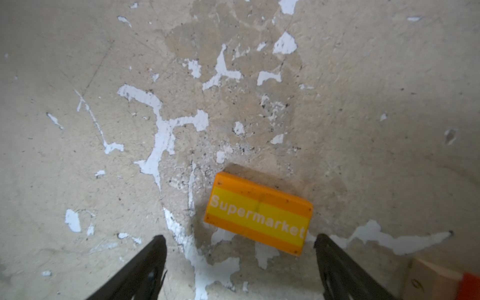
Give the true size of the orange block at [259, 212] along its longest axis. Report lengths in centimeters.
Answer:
5.8cm.
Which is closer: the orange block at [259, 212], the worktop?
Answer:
I'd say the orange block.
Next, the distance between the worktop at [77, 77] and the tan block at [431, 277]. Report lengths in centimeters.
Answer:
Close to 25.4cm.
